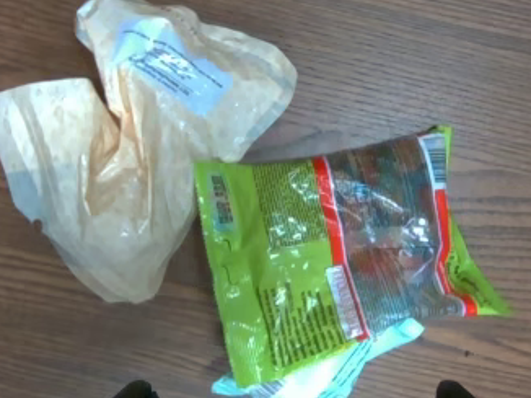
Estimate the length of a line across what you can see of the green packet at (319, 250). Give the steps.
True size ≈ 15.7 cm
Endpoints: (214, 277), (449, 218)
Apparent size = √((449 - 214)² + (277 - 218)²) = 242 px
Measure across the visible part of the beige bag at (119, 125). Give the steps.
True size ≈ 16.0 cm
Endpoints: (46, 231), (196, 16)
Apparent size = √((196 - 46)² + (231 - 16)²) = 262 px
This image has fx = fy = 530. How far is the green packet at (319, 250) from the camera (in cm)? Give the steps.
Depth = focal length · true size / apparent size = 530 · 15.7 / 242 = 34.4 cm
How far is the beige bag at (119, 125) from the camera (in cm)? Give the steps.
Depth = focal length · true size / apparent size = 530 · 16.0 / 262 = 32.4 cm
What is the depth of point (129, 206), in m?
0.310
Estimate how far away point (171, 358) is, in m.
0.376
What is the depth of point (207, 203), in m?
0.335
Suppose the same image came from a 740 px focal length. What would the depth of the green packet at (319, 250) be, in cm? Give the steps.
Depth = focal length · true size / apparent size = 740 · 15.7 / 242 = 48.0 cm
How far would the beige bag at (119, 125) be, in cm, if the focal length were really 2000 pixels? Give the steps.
Depth = focal length · true size / apparent size = 2000 · 16.0 / 262 = 122.1 cm
